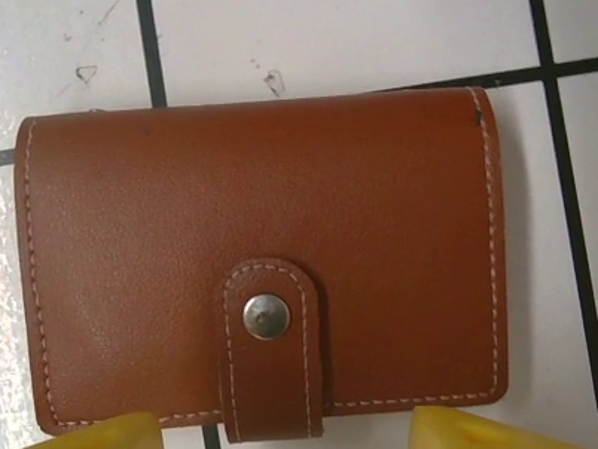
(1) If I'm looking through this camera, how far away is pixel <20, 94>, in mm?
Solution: 147 millimetres
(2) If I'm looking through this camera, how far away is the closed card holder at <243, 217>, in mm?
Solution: 128 millimetres
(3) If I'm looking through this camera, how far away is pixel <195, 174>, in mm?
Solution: 128 millimetres
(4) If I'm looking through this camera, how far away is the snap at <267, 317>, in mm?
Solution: 123 millimetres
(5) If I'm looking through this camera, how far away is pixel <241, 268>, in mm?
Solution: 125 millimetres
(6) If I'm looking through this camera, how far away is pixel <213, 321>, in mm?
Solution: 126 millimetres
